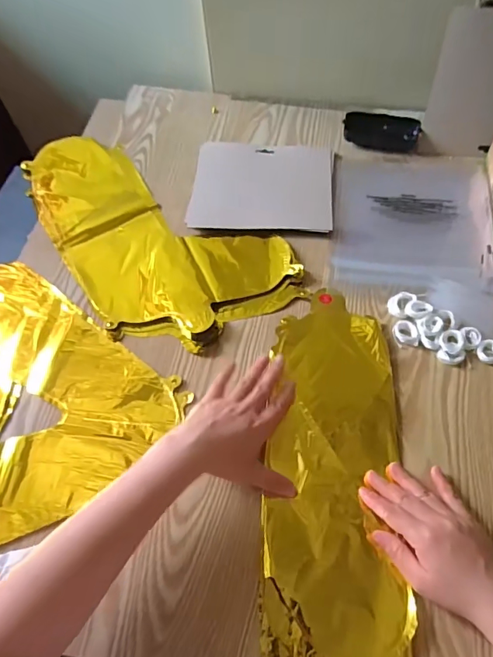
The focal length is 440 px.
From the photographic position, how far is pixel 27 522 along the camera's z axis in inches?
16.39

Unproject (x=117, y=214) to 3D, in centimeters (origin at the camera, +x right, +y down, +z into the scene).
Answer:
(-18.2, -15.7, 65.4)

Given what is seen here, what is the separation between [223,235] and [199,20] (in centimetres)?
37.0

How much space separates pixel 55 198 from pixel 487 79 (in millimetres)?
626

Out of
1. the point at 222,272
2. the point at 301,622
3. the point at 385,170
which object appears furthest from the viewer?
the point at 385,170

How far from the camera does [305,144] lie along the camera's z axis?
2.365ft

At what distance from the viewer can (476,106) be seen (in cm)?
66.0

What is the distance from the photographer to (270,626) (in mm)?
344

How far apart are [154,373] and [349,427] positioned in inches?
8.81

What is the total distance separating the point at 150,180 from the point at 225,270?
21.8 cm

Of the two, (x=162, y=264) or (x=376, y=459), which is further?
(x=162, y=264)

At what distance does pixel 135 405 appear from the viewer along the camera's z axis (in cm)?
47.7

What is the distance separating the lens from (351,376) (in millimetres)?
474

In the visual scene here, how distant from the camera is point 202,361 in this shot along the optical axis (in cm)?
50.8

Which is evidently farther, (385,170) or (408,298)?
(385,170)

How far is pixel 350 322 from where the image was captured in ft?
1.69

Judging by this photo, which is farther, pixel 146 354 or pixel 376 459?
pixel 146 354

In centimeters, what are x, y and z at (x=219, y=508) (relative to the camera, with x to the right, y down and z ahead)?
(-2.7, 17.7, 40.8)

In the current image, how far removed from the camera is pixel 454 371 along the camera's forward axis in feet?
1.57

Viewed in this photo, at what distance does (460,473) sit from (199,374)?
294 millimetres

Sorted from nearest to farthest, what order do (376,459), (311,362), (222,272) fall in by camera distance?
(376,459) < (311,362) < (222,272)

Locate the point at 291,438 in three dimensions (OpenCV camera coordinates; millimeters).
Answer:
(47, 115, 441)

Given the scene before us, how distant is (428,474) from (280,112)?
62.6cm
